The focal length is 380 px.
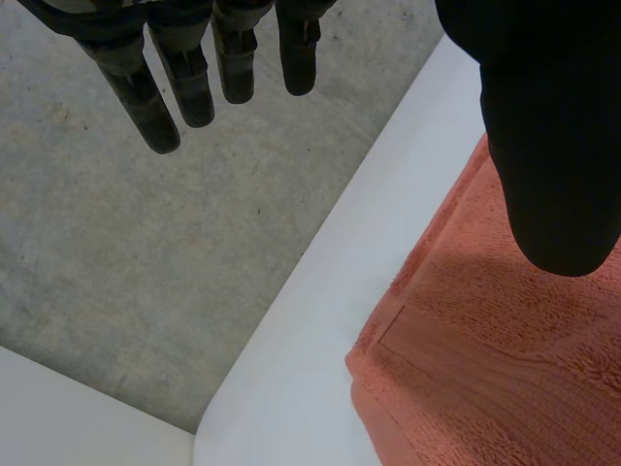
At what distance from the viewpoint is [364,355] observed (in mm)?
280

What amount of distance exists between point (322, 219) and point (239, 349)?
0.836ft

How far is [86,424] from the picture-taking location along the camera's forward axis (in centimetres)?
49.1

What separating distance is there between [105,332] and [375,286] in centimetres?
44.6

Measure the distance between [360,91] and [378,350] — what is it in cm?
49.8

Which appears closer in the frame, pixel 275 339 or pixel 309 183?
pixel 275 339

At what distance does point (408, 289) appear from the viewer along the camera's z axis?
0.277m

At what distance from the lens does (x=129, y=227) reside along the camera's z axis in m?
0.568

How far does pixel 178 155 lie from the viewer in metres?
0.576

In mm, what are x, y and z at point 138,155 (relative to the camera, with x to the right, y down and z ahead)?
(-257, -120, 563)

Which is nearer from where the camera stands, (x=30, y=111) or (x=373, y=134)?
(x=30, y=111)

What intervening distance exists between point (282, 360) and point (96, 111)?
43.9cm

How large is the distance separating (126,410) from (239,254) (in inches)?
11.20

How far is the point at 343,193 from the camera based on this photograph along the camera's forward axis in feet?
2.080

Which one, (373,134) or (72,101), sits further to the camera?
(373,134)

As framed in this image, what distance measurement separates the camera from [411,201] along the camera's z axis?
393mm

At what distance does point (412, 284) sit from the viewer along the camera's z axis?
0.900ft

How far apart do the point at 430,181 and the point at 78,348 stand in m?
0.553

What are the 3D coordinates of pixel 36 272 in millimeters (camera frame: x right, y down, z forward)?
(-397, 52, 544)

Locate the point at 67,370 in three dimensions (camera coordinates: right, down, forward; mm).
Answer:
(-367, 202, 568)

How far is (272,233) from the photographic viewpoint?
622mm
